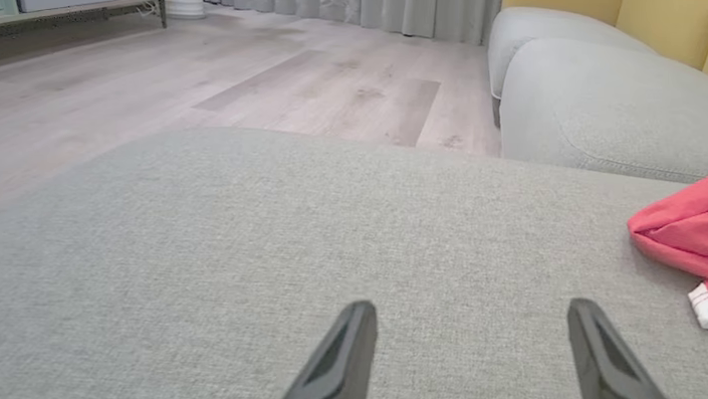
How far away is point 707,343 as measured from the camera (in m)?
0.21

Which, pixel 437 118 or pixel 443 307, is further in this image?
pixel 437 118

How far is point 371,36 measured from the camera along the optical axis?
132.81 inches

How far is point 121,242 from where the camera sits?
30.0 centimetres

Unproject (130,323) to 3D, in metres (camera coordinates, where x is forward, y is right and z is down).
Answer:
(0.236, -0.097, 0.055)

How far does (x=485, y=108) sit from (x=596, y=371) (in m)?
2.09

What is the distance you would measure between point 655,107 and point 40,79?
1917mm

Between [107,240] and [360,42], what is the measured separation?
2993 mm

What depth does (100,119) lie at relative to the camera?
5.320 ft

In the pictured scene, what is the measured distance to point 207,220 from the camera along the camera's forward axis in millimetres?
321

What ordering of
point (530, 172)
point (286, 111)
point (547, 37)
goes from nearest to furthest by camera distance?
point (530, 172)
point (547, 37)
point (286, 111)

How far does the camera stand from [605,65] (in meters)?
1.06

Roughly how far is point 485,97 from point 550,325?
2117 mm

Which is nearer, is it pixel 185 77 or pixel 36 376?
pixel 36 376

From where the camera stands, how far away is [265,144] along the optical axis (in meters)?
0.45

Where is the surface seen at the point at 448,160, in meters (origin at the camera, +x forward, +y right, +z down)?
(0.430, 0.081, -0.034)

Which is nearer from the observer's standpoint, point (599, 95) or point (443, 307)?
point (443, 307)

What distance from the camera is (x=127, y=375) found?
209 mm

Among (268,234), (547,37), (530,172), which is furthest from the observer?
(547,37)

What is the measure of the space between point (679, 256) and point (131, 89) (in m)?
1.93

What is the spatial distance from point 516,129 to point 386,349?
953 mm

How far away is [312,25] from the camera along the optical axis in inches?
138.97

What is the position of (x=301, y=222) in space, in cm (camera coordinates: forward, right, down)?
(31.5, -3.0, 1.5)
